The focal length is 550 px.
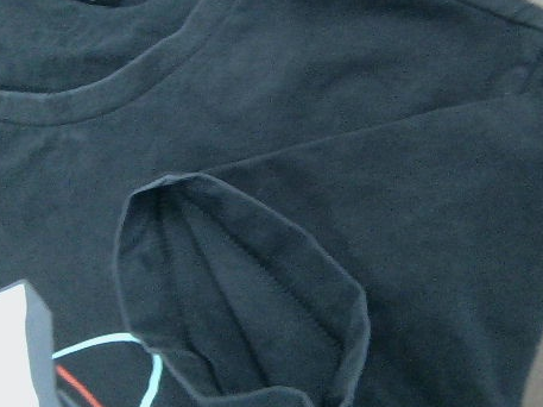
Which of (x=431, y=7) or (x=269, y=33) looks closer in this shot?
(x=431, y=7)

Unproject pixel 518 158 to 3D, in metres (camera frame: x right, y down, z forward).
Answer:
(0.090, -0.016, 0.196)

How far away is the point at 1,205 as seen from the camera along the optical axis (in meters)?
0.269

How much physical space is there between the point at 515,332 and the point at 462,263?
0.095ft

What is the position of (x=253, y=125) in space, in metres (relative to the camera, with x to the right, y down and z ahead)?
(-0.008, -0.033, 0.235)

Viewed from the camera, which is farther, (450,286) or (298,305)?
(298,305)

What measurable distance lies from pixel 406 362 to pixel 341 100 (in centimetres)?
10.5

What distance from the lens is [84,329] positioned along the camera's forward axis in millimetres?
246

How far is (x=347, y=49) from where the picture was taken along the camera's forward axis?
0.227 m

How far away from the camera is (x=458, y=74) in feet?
0.692

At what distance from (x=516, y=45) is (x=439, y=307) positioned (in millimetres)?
102

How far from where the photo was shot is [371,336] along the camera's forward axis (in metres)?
0.205

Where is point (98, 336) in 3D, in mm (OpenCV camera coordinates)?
(-75, 58, 243)

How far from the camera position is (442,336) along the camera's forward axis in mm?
195

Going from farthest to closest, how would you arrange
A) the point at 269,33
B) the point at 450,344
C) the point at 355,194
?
the point at 269,33, the point at 355,194, the point at 450,344

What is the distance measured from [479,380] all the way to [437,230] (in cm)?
5.4

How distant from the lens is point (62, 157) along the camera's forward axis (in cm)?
26.1

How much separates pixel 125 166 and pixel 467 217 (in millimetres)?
149

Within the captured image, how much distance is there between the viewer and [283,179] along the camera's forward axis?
226 mm

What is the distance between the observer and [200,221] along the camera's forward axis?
234 mm

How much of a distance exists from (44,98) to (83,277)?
3.47 inches

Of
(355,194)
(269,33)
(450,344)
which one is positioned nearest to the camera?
(450,344)

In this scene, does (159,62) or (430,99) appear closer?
(430,99)
